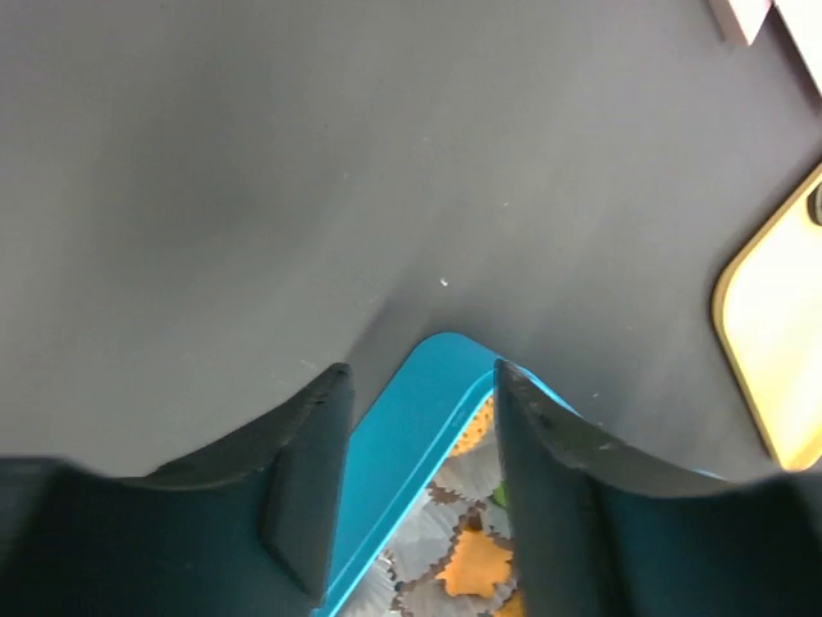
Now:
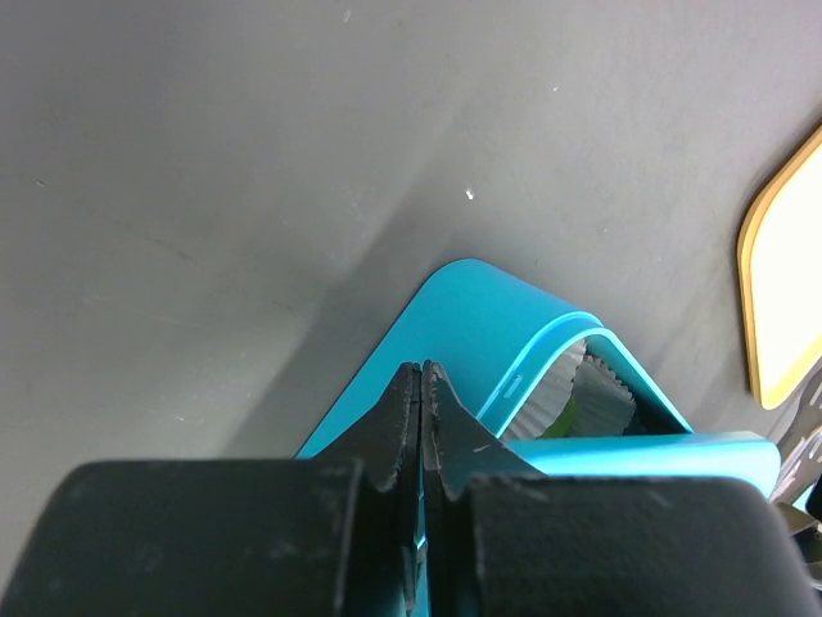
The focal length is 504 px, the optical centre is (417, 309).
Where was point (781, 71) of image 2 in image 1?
[720, 170]
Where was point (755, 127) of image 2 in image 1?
[706, 215]
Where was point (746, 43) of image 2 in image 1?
[677, 153]
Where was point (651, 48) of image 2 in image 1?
[586, 167]
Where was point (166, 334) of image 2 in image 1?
[228, 383]
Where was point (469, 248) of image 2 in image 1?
[447, 322]
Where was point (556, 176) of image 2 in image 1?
[516, 266]
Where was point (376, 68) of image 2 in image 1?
[366, 205]
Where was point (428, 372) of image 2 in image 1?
on the gripper
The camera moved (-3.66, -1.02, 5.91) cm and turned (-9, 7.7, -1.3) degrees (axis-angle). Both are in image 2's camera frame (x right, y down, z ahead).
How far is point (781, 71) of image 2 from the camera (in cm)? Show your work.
Same point in image 1: (720, 170)
Lens distortion: small
With the camera's turn undone = (720, 170) rotated by (9, -7.7, 1.3) degrees = (651, 100)
Parallax in x = 651 − 781 = -130 px
Pixels from centre = 651 − 417 = 234 px
Depth = (focal length × move right − pixels from centre × move ahead) ÷ parallax = (504 × (-3.66) − 234 × 5.91) ÷ (-130) = (-1844.64 − 1382.94) ÷ (-130) = -3227.58 ÷ (-130) = 24.8 cm
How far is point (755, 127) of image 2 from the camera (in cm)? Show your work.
Same point in image 1: (706, 215)
Lens distortion: small
With the camera's turn undone = (706, 215) rotated by (9, -7.7, 1.3) degrees = (634, 145)
Parallax in x = 634 − 755 = -121 px
Pixels from centre = 634 − 417 = 217 px
Depth = (focal length × move right − pixels from centre × move ahead) ÷ parallax = (504 × (-3.66) − 217 × 5.91) ÷ (-121) = (-1844.64 − 1282.47) ÷ (-121) = -3127.11 ÷ (-121) = 25.8 cm
